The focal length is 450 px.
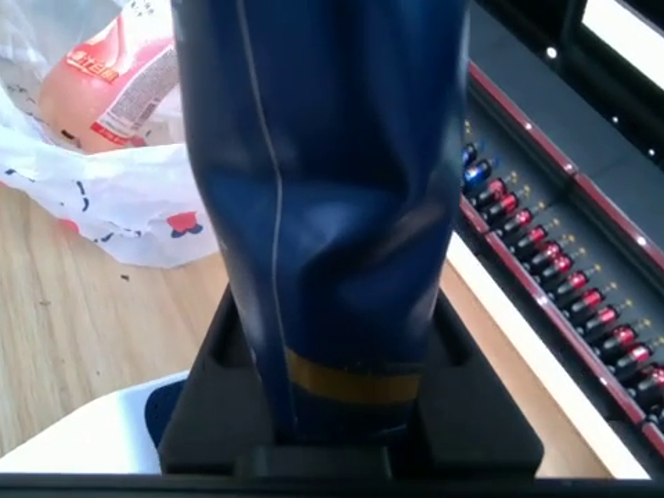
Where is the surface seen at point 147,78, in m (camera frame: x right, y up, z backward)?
(-0.121, 0.112, -0.286)

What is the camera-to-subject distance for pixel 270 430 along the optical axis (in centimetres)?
6.8

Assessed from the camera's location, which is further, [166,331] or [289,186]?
[166,331]

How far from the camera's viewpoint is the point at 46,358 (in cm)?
18.3

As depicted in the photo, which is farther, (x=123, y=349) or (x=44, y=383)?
(x=123, y=349)

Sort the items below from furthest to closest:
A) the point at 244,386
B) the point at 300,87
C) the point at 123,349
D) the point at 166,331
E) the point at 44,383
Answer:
the point at 166,331
the point at 123,349
the point at 44,383
the point at 244,386
the point at 300,87

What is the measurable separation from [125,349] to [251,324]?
0.641 ft

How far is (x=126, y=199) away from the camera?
0.216 metres

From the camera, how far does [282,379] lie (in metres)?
0.063

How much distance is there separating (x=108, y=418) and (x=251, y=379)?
77 mm

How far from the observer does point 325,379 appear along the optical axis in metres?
0.062

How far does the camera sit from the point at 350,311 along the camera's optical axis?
0.185 ft

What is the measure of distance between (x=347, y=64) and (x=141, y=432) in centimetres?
12.7

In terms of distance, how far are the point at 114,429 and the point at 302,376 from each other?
0.093 meters

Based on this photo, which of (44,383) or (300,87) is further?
(44,383)

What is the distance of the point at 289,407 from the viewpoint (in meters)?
0.066

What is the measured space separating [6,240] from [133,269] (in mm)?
80

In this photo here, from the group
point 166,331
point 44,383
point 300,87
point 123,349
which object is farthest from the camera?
point 166,331

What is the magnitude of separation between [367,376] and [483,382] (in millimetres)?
26

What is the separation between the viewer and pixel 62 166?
0.175 meters

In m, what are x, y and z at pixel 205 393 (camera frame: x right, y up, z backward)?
(-0.021, -0.024, -0.073)

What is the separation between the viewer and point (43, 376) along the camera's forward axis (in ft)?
0.579

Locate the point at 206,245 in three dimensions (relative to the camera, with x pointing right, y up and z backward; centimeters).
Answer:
(-9.0, 0.2, -31.8)
